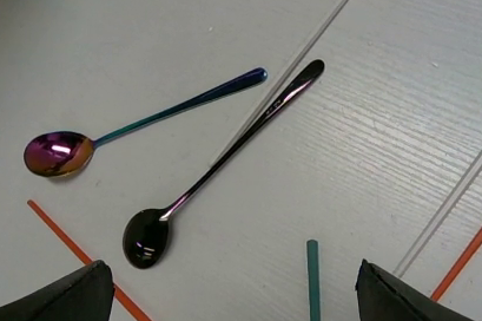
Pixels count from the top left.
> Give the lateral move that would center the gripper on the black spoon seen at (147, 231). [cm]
Left: 7.5 cm.
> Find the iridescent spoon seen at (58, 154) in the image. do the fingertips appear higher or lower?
Lower.
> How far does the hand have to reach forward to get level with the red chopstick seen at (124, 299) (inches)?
4.0 in.
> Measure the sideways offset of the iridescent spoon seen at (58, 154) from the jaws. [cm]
Left: 15.3 cm.
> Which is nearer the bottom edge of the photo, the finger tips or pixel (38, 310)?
Pixel (38, 310).
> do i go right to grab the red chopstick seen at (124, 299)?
No.
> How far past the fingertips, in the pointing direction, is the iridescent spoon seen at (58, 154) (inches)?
7.6 in.
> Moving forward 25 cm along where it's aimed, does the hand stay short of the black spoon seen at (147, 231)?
No.
